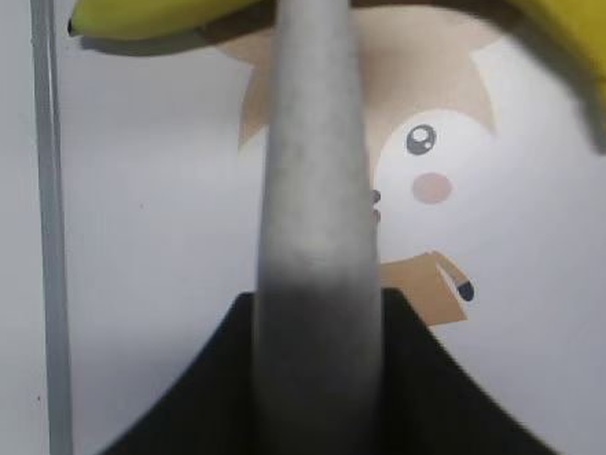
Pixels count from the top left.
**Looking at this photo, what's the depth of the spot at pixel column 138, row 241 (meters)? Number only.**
0.233

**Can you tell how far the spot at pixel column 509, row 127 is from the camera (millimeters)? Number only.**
221

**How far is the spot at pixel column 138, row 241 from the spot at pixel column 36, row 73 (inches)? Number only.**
2.7

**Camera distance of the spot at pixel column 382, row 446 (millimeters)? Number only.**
92

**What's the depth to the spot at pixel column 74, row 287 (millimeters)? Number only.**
236

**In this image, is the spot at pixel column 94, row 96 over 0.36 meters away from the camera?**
nope

